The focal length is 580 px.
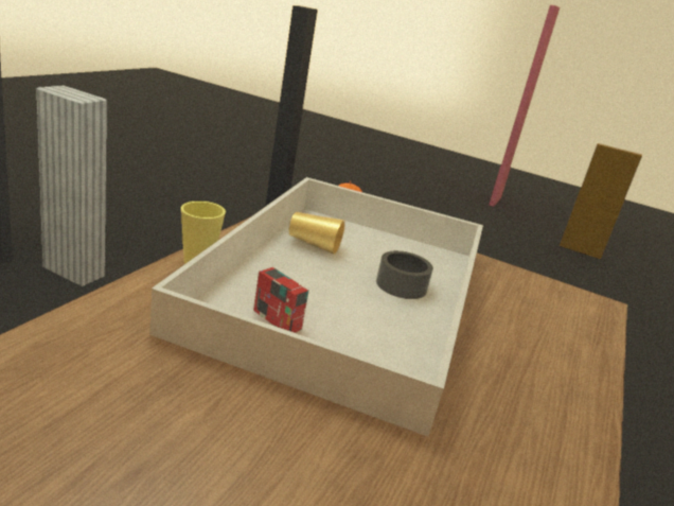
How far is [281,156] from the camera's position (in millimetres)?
2586

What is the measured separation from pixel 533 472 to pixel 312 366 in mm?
292

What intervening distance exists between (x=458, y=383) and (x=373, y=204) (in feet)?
1.745

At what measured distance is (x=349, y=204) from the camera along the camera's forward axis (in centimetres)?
128.4

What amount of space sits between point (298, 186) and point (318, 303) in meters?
0.369

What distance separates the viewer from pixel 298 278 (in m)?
1.020

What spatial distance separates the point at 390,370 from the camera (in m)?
0.704

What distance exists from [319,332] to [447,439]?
0.251 m

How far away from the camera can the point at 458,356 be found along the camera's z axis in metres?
0.894

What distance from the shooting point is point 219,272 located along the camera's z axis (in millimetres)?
957

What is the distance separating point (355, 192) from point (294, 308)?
493 millimetres

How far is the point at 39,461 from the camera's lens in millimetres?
584

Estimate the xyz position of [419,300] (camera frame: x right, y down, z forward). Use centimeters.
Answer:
(14.5, 8.4, 102.6)

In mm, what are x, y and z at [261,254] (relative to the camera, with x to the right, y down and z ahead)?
(-143, 2, 1080)

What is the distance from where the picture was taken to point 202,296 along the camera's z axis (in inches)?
35.88

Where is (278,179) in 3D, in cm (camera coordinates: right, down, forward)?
(-27.1, -33.6, 263.3)

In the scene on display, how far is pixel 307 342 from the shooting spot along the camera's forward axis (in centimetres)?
72.6

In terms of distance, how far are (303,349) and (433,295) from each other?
15.42 inches
